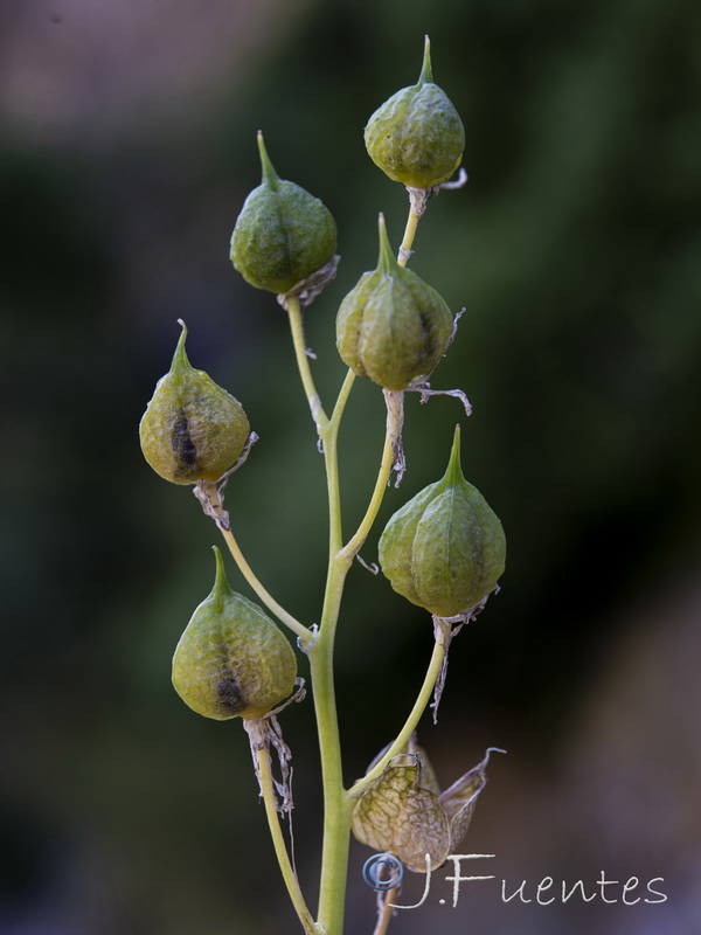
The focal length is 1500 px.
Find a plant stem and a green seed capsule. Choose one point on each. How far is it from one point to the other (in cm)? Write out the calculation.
Plant stem: at (384, 470), depth ≈ 11.4 cm
Green seed capsule: at (445, 546), depth ≈ 10.9 cm
Difference in the image plane ≈ 0.7 cm
Depth difference = 11.4 − 10.9 = 0.5 cm
Total distance = √(difference in the image plane² + depth difference²) = √(0.7² + 0.5²) = 0.9 cm
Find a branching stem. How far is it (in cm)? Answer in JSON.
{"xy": [414, 713], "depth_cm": 11.3}
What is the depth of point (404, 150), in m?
0.114
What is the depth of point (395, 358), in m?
0.106
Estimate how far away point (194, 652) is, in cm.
11.1
